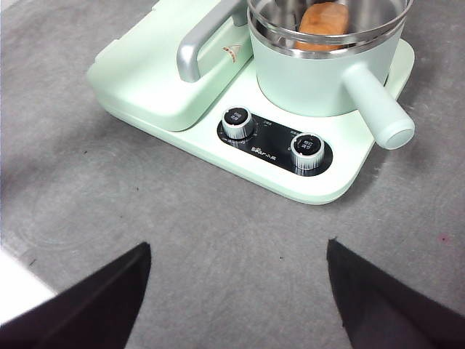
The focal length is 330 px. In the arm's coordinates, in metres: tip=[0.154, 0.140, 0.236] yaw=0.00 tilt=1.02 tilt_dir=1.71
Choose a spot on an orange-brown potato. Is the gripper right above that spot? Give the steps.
Orange-brown potato: pixel (322, 16)
Spot straight below the gripper: (288, 348)
Gap right in the picture ~ 0.069 m
Gap up in the picture ~ 0.267 m
Picture right, in the arm's axes = (cos(yaw), sin(yaw)) = (cos(0.00), sin(0.00)) = (1.000, 0.000)
Picture up, in the arm's axes = (-sin(yaw), cos(yaw)) = (0.000, 1.000)
Move = gap right * picture right + gap up * picture up = 0.069 * (1.000, 0.000) + 0.267 * (0.000, 1.000) = (0.069, 0.267) m
New position = tip + move = (0.154, 0.140) + (0.069, 0.267) = (0.223, 0.407) m
Length of the move = sqrt(0.069**2 + 0.267**2) = 0.276 m
Lined up (within 0.02 m)? 0.276 >= 0.02, so no
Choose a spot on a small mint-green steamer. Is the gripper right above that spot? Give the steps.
Small mint-green steamer: pixel (312, 81)
Spot straight below the gripper: (288, 348)
Gap right in the picture ~ 0.051 m
Gap up in the picture ~ 0.214 m
Picture right, in the arm's axes = (cos(yaw), sin(yaw)) = (cos(0.00), sin(0.00)) = (1.000, 0.000)
Picture up, in the arm's axes = (-sin(yaw), cos(yaw)) = (0.000, 1.000)
Move = gap right * picture right + gap up * picture up = 0.051 * (1.000, 0.000) + 0.214 * (0.000, 1.000) = (0.051, 0.214) m
New position = tip + move = (0.154, 0.140) + (0.051, 0.214) = (0.205, 0.354) m
Length of the move = sqrt(0.051**2 + 0.214**2) = 0.220 m
Lined up (within 0.02 m)? 0.220 >= 0.02, so no
